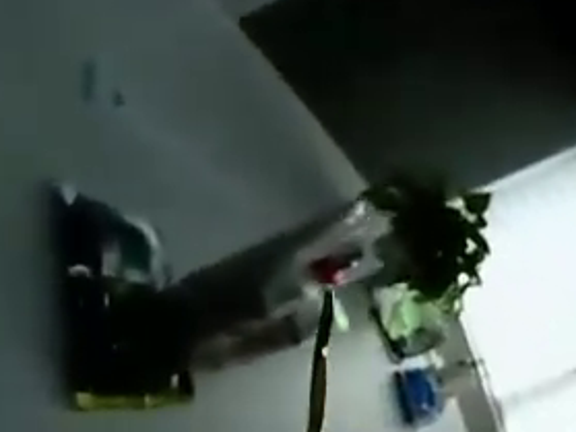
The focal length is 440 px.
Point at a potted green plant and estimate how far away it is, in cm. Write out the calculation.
Position in the image: (436, 249)
Edge pixels: (412, 288), (436, 183)
Size in pixels = √((436 − 412)² + (288 − 183)²) = 108 px
True size ≈ 27.5 cm
Distance = focal length × true size / size in pixels = 440 × 27.5 / 108 = 112.0 cm
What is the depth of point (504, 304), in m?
2.35
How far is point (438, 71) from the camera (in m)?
2.74
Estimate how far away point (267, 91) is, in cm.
94.9
